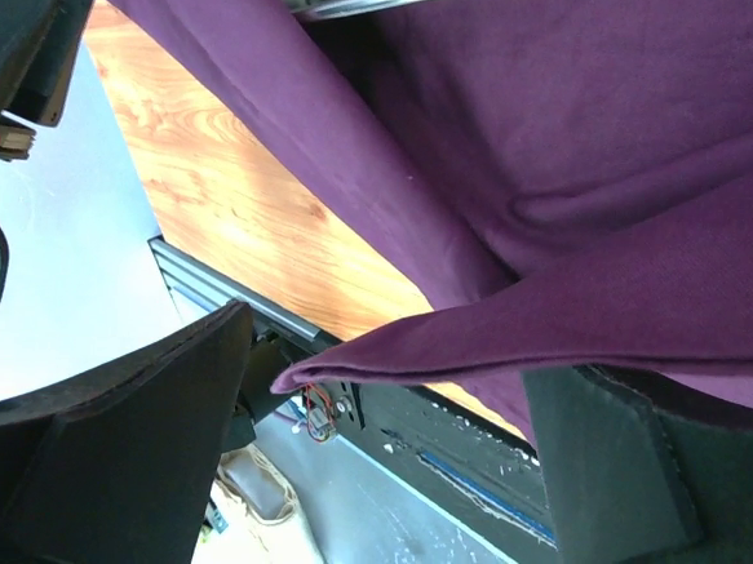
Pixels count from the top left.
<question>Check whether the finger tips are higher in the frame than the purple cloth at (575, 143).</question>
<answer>no</answer>
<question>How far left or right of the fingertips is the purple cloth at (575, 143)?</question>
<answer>7.2 cm to the right</answer>
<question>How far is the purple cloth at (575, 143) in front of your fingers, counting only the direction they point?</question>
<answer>7.2 cm</answer>
